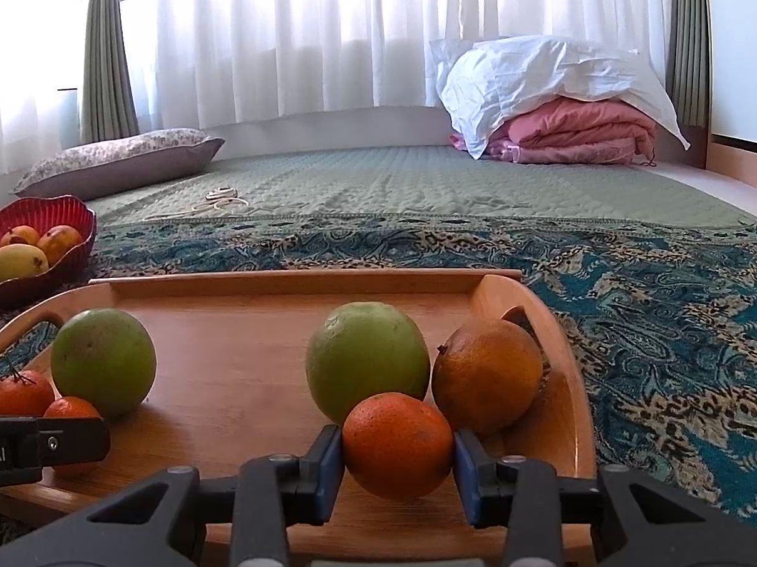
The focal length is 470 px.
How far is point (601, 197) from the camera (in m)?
0.783
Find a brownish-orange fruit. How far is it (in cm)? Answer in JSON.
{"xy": [487, 376], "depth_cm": 18.6}
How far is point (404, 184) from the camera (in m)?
0.895
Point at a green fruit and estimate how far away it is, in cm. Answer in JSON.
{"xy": [367, 357], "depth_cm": 19.2}
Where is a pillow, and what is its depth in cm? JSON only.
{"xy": [121, 163], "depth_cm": 111.3}
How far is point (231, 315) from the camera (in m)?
0.328
